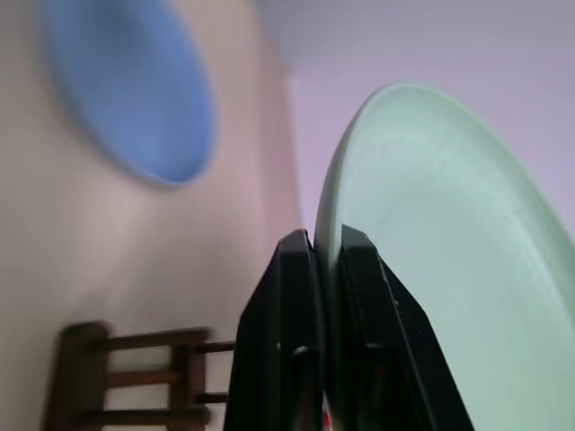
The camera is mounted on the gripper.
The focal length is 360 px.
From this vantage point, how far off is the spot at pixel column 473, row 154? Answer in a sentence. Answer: Looking through the camera, the spot at pixel column 473, row 154 is about 19 centimeters away.
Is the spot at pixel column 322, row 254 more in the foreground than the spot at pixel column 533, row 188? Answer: yep
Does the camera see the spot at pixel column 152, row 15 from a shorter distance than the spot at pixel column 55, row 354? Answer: nope
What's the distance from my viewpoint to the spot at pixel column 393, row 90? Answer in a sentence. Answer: The distance from the camera to the spot at pixel column 393, row 90 is 14 centimeters.
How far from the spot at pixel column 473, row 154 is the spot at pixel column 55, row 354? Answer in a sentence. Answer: Between the spot at pixel column 55, row 354 and the spot at pixel column 473, row 154, the distance is 25 centimeters.
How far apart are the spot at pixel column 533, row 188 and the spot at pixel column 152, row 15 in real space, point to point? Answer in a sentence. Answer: Measured in 3D, the distance from the spot at pixel column 533, row 188 to the spot at pixel column 152, row 15 is 34 centimeters.
